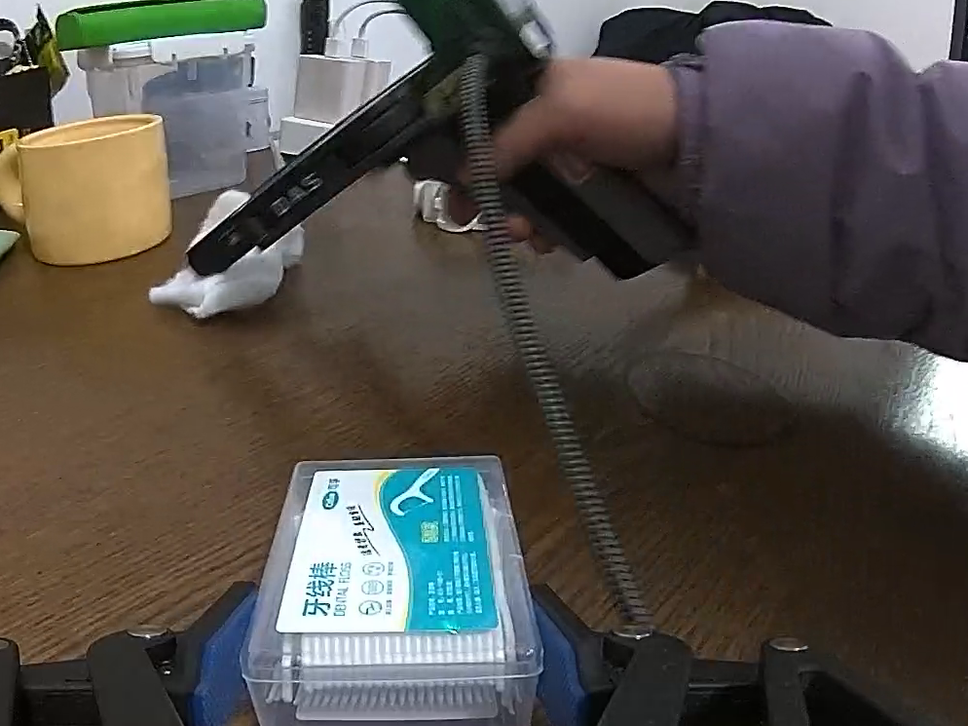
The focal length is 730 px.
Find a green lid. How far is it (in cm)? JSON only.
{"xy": [240, 9], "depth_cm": 48.7}
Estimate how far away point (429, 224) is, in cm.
47.7
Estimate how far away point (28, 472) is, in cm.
23.7
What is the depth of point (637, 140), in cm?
24.2
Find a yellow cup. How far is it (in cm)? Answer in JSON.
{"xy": [83, 185], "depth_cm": 38.5}
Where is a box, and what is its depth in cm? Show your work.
Position in the image: (391, 625)
Edge pixels: (256, 604), (529, 595)
Apparent size = √((529 − 256)² + (604 − 595)²) = 273 px
Actual size ≈ 5.4 cm
Distance from the camera = focal length × actual size ÷ apparent size = 730 × 5.4 ÷ 273 = 14.4 cm
